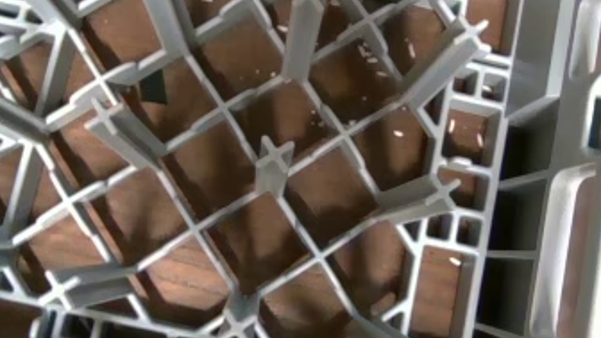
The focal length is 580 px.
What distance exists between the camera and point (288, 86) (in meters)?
0.269

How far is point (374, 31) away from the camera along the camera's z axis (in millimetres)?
262

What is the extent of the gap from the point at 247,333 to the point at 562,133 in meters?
0.149

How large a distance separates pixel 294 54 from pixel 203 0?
7.3 centimetres

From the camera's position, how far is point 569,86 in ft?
0.712

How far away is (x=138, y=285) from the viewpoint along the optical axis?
0.837 feet

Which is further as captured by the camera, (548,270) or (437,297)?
(437,297)

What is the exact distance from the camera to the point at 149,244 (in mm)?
257

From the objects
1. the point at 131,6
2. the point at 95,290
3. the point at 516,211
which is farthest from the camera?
the point at 131,6

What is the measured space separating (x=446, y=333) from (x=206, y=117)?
0.474 feet

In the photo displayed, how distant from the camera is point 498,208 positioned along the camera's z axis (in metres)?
0.259

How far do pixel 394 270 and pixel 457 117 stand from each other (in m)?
0.077

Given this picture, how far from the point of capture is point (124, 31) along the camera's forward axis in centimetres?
26.9

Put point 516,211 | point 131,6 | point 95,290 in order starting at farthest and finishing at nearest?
point 131,6, point 516,211, point 95,290

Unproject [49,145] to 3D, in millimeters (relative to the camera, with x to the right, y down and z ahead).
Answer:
(-112, -10, 257)

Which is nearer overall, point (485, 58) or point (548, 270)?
point (548, 270)

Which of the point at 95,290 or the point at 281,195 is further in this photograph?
the point at 281,195

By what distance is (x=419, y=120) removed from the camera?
26.7 centimetres

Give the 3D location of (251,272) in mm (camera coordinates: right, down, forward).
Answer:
(-22, 46, 258)

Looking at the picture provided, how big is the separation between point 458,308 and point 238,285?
0.099 meters

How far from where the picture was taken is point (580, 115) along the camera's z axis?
0.669 ft

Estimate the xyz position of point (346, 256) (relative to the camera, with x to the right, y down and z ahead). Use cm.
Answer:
(2.1, 4.0, 26.3)

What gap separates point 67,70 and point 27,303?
0.103 m
